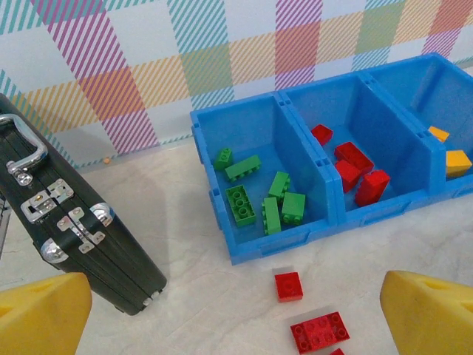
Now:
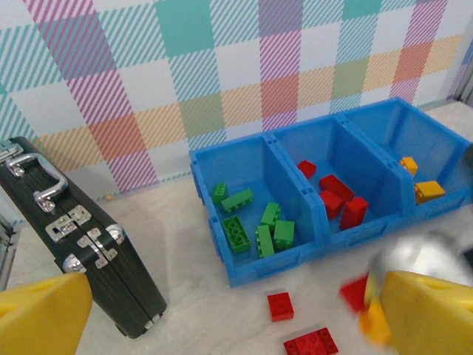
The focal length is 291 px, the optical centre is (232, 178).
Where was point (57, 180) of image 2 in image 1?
[35, 148]
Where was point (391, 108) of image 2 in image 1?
[425, 65]
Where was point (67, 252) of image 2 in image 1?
[45, 236]
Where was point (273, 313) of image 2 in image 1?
[280, 293]
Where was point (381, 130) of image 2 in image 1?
[410, 91]
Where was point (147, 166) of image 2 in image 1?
[146, 127]
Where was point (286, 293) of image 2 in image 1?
[295, 273]
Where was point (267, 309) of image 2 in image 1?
[274, 288]
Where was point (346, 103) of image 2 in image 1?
[371, 58]
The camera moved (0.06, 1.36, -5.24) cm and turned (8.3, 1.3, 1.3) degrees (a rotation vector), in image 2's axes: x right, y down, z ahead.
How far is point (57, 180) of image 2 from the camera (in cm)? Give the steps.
Match in image 1: (35, 148)
Lens distortion: small
Corrected for the turn = (35, 148) rotated by (-8.3, -1.3, -1.3) degrees = (26, 195)
Parallax in x = 26 − 57 = -31 px
Pixels from centre = 26 − 232 = -206 px
Depth = (focal length × move right − pixels from centre × move ahead) ÷ parallax = (291 × 0.06 − (-206) × (-5.24)) ÷ (-31) = (17.46 − 1079.44) ÷ (-31) = -1061.98 ÷ (-31) = 34.3 cm
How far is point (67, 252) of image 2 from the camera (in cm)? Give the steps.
Match in image 1: (45, 236)
Lens distortion: small
Corrected for the turn = (45, 236) rotated by (-8.3, -1.3, -1.3) degrees = (29, 287)
Parallax in x = 29 − 67 = -38 px
Pixels from centre = 29 − 232 = -203 px
Depth = (focal length × move right − pixels from centre × move ahead) ÷ parallax = (291 × 0.06 − (-203) × (-5.24)) ÷ (-38) = (17.46 − 1063.72) ÷ (-38) = -1046.26 ÷ (-38) = 27.5 cm
